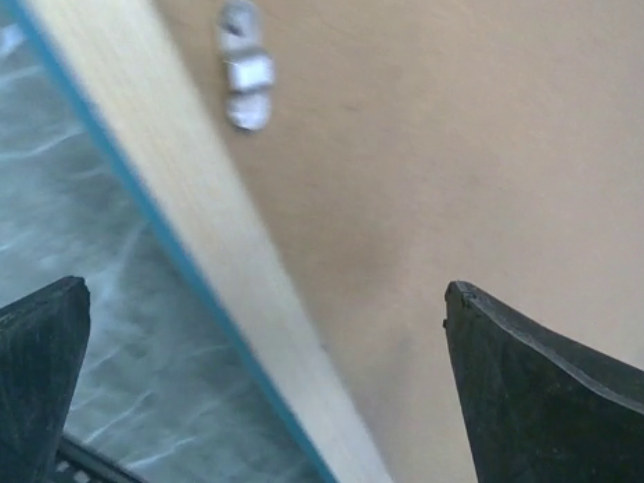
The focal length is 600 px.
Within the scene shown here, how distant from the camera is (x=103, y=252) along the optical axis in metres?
0.241

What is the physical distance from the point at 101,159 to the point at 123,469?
5.11 inches

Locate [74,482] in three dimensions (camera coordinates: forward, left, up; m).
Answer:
(0.242, 0.101, -0.098)

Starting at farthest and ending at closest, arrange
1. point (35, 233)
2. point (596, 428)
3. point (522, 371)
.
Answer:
point (35, 233), point (522, 371), point (596, 428)

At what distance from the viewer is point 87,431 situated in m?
0.243

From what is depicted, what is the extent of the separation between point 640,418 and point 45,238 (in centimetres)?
21.8

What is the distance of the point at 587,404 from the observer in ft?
0.259

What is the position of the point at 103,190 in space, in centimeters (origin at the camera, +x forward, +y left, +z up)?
(23.9, 8.9, 2.1)

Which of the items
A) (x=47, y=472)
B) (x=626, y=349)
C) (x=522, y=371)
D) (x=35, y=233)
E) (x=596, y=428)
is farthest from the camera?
(x=626, y=349)

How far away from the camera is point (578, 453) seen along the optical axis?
0.082m

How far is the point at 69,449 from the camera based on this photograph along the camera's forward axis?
0.241 meters

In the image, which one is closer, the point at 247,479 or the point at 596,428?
the point at 596,428

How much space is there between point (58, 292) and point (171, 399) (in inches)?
5.60

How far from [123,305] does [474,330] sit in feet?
0.542

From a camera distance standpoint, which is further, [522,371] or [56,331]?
[56,331]

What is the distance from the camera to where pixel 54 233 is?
23.2 centimetres

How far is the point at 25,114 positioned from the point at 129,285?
7.9 centimetres

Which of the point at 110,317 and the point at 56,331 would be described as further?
the point at 110,317

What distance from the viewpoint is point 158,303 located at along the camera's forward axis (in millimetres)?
252

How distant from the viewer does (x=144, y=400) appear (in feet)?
0.829

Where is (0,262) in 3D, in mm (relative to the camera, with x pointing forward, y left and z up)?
(224, 124, -8)

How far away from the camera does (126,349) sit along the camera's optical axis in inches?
9.76

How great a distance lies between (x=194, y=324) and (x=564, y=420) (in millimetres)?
196
